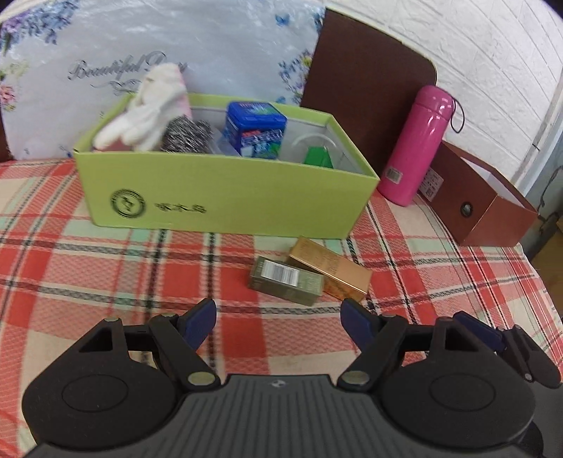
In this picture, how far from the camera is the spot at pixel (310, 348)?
19.9 centimeters from the camera.
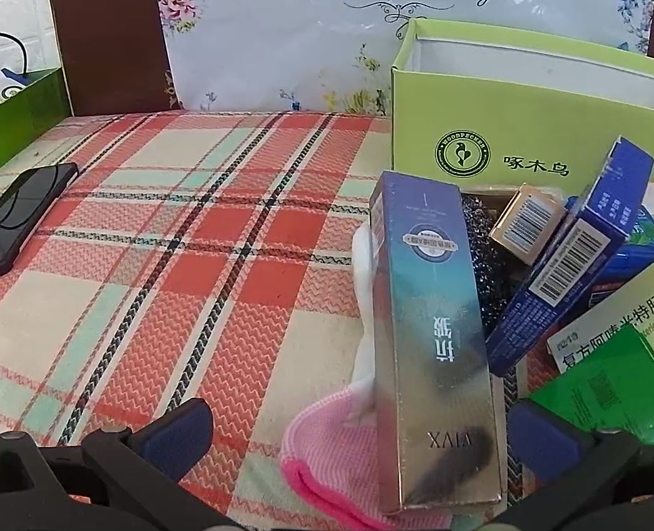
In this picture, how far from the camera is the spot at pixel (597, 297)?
19.6 centimeters from the camera.
